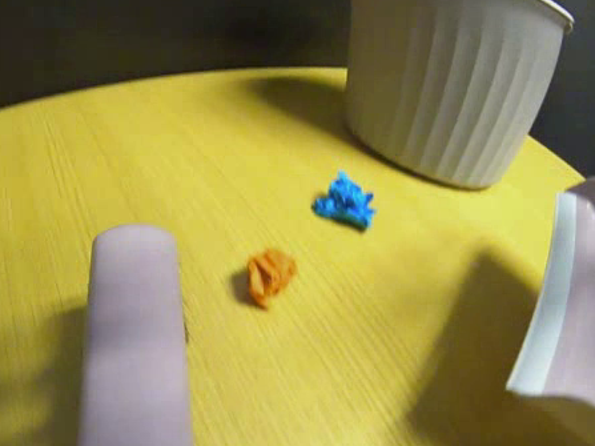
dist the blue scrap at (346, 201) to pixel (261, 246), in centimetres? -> 7.7 centimetres
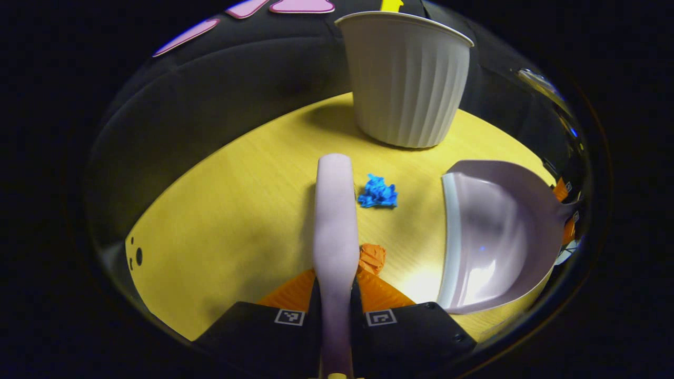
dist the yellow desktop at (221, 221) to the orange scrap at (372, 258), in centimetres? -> 20.7 centimetres
